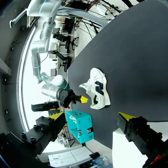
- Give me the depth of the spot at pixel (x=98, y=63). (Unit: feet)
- Roughly 1.8ft.
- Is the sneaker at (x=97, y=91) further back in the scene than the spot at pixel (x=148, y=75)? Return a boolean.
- True
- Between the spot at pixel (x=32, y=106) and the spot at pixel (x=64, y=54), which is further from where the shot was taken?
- The spot at pixel (x=64, y=54).
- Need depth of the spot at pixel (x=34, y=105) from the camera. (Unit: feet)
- Roughly 6.6ft.
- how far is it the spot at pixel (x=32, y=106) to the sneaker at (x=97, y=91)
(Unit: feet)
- Roughly 8.1ft.
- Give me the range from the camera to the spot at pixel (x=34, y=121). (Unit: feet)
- Roughly 8.3ft.
